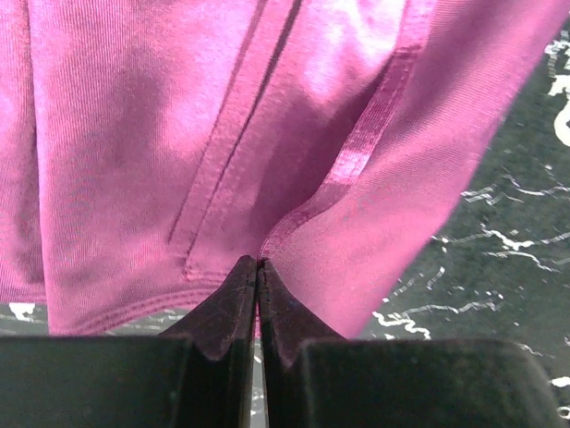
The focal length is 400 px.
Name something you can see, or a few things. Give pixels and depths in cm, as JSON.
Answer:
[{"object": "napkin", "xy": [183, 120], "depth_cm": 12.3}]

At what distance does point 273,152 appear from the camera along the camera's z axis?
0.134 metres

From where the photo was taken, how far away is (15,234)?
124mm

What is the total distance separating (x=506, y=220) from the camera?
188 millimetres

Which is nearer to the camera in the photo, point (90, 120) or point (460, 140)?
point (90, 120)

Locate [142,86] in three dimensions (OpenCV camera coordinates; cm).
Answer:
(-4.2, -3.7, 11.4)

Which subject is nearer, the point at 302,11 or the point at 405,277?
the point at 302,11

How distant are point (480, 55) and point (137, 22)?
10.5cm

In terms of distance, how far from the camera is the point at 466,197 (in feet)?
0.577

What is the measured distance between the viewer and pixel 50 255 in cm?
12.6

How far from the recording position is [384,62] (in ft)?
0.425

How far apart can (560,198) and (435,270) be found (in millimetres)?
65

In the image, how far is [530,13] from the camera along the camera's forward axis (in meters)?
0.131

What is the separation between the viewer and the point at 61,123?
11.0 centimetres

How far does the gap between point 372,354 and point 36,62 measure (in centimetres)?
11.6

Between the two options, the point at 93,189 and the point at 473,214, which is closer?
the point at 93,189

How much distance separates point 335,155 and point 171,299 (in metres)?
0.083

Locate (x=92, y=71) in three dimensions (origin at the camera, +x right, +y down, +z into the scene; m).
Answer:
(-0.053, -0.039, 0.107)
